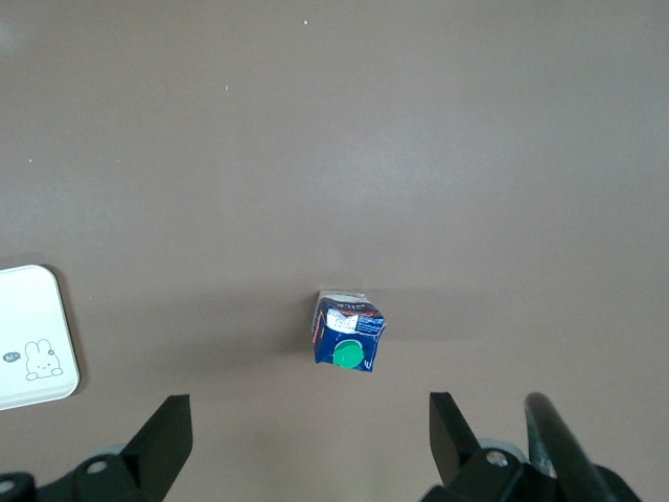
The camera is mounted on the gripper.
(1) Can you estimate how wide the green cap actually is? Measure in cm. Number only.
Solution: 3.3
